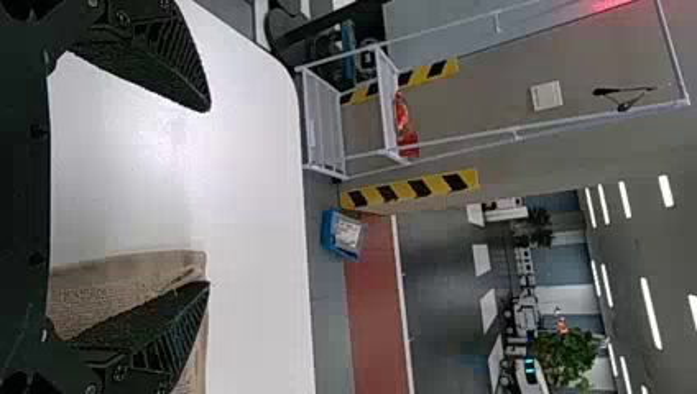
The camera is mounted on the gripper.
Depth comparison between pixel (365,73) and the towel at pixel (124,278): which is farther?
Answer: Pixel (365,73).
what depth is pixel (561,38) at
Report lengths in feet.
Answer: 5.5 feet.
What distance separates the towel at pixel (124,278) from pixel (344,148), in feet?
Answer: 6.4 feet.
From this vantage point, how far off is pixel (138,293), in feet?
Answer: 0.7 feet.
